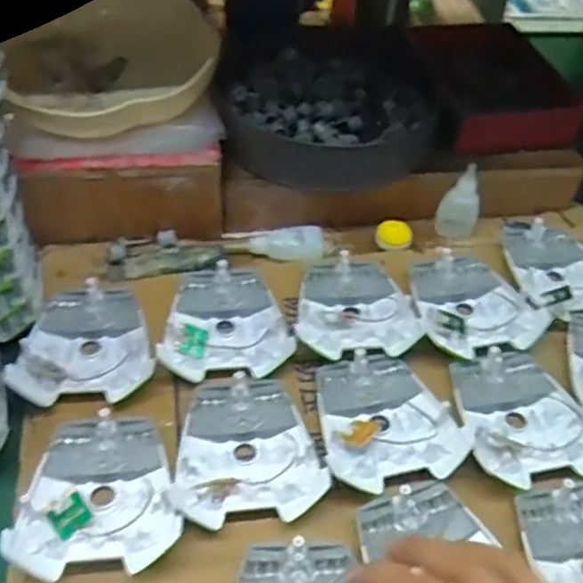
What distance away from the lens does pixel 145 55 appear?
601mm

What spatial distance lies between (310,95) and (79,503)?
410 mm

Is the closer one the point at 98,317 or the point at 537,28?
the point at 98,317

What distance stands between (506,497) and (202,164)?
13.60 inches

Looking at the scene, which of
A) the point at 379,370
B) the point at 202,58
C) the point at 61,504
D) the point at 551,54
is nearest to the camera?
the point at 61,504

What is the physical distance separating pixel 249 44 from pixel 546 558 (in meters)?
0.569

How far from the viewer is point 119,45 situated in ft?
2.017

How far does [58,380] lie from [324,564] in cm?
22.9

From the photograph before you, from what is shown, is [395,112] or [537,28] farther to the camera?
[537,28]

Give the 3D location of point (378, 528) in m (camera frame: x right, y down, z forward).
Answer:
(0.057, 0.155, 0.436)

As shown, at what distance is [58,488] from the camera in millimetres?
434

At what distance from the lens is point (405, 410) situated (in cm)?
49.0

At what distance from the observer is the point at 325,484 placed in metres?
0.436

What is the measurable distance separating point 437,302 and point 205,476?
0.252 meters

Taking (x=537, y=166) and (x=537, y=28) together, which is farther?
(x=537, y=28)

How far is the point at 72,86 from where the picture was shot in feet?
1.896

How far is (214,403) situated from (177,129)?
0.782 feet

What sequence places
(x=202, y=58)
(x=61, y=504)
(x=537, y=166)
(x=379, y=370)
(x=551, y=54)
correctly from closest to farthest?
(x=61, y=504)
(x=379, y=370)
(x=202, y=58)
(x=537, y=166)
(x=551, y=54)

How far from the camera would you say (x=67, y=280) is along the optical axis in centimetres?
58.5

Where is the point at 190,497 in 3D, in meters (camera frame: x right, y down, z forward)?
(-0.066, 0.134, 0.433)

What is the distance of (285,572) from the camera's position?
1.345ft

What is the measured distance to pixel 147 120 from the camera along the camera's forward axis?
0.567 m

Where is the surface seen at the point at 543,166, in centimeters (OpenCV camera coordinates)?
(24.0, -11.9, 62.9)
